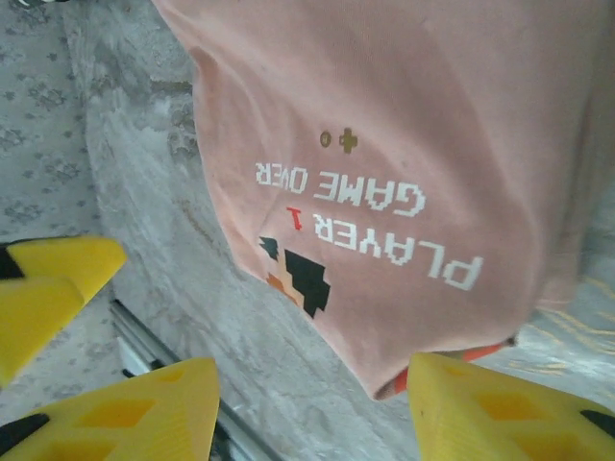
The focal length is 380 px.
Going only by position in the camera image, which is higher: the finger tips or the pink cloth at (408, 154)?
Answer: The pink cloth at (408, 154).
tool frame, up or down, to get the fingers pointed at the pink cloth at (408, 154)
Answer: Up.
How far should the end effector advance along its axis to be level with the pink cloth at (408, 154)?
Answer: ~6.9 centimetres.
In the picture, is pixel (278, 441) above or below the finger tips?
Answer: Below.
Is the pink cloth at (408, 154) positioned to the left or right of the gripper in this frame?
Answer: Right.
